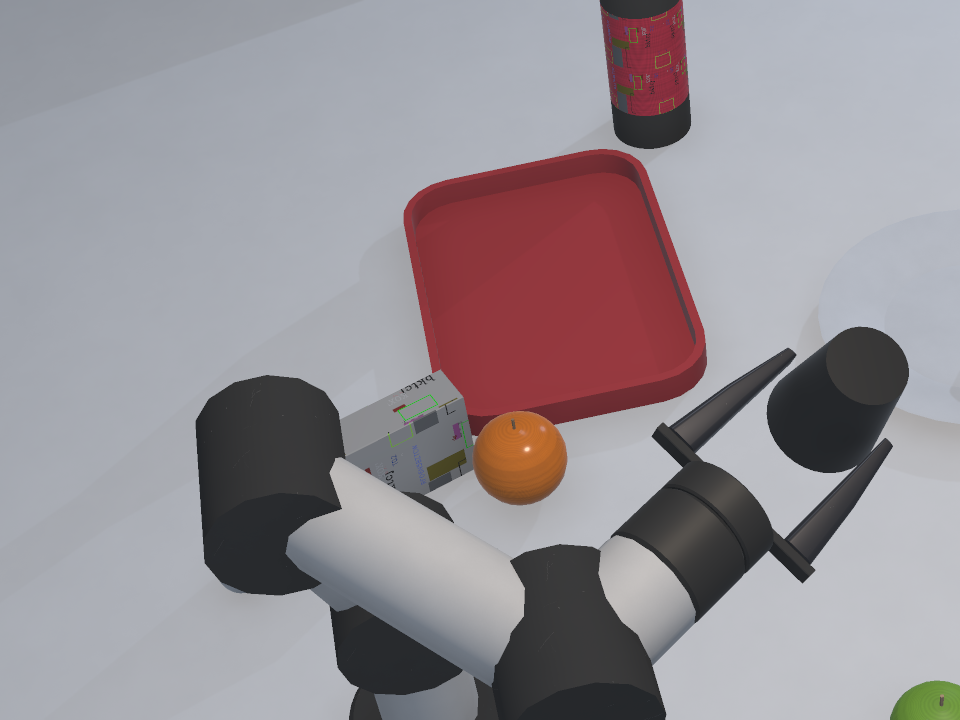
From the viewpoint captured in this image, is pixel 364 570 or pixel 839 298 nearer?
pixel 364 570

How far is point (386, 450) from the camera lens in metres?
1.37

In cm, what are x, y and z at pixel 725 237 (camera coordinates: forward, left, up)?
(159.6, -22.3, 11.1)

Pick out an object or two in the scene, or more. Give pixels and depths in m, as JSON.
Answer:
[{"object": "cup", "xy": [838, 400], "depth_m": 1.049}]

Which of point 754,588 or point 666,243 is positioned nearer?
point 754,588

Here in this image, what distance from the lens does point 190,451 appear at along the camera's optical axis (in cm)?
150.0

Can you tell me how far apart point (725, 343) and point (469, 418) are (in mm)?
232

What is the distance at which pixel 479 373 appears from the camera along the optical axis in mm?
1513

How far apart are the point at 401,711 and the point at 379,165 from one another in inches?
27.83

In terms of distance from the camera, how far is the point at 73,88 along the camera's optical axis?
1919 mm

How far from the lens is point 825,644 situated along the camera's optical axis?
1271mm

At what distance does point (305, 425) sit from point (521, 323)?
1.753 feet

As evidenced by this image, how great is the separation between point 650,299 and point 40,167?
2.236ft

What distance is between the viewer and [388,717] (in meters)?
1.20

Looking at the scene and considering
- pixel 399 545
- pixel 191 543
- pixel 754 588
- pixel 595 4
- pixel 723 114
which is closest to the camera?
pixel 399 545

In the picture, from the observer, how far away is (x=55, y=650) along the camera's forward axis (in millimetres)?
1368

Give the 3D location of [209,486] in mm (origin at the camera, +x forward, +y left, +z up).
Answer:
(1024, 158, -74)

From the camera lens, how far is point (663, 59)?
1632 millimetres
